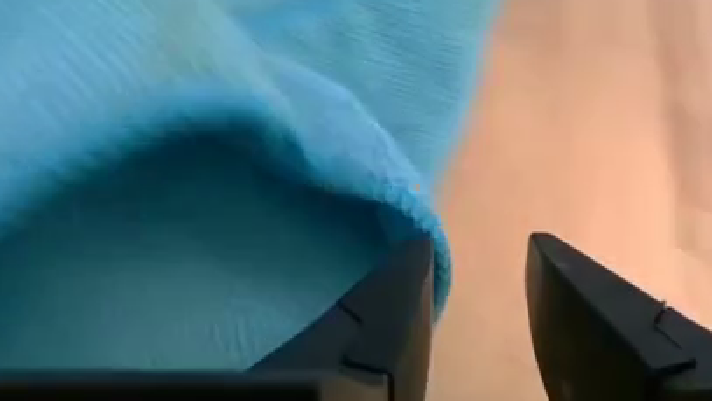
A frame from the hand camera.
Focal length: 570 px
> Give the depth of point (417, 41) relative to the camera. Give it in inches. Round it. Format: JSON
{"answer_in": 7}
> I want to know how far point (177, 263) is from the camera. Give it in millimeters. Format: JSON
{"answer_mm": 130}
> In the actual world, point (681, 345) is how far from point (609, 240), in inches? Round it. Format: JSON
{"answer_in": 5}
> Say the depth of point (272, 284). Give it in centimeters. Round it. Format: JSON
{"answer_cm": 13}
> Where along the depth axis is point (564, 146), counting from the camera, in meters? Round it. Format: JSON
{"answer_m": 0.18}
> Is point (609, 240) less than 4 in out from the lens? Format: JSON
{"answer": false}
